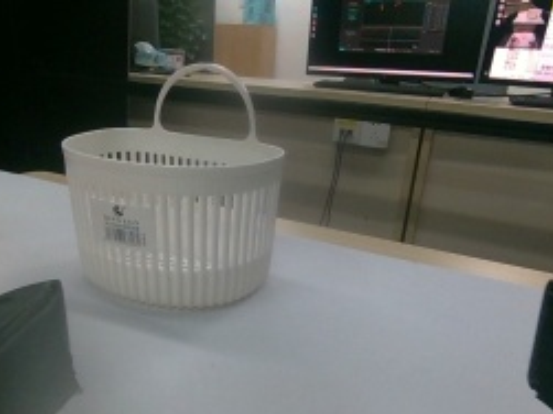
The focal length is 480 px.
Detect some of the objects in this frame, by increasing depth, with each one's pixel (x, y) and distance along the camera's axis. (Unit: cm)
white plastic basket: [161, 219]; 29.6 cm
white power outlet: [358, 133]; 143.7 cm
computer monitor: [380, 40]; 167.4 cm

